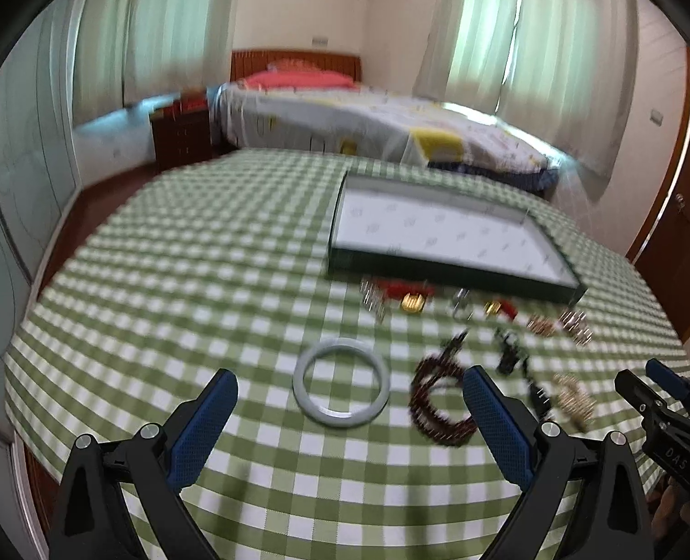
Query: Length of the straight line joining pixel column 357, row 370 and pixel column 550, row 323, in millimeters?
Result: 226 mm
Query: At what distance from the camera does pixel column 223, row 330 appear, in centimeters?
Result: 21.7 cm
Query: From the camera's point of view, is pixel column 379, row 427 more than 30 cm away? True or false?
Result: false
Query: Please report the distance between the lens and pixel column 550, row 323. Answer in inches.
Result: 9.8 in
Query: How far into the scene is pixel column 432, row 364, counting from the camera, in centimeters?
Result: 20.8 cm
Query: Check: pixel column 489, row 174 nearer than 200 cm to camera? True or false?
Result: true
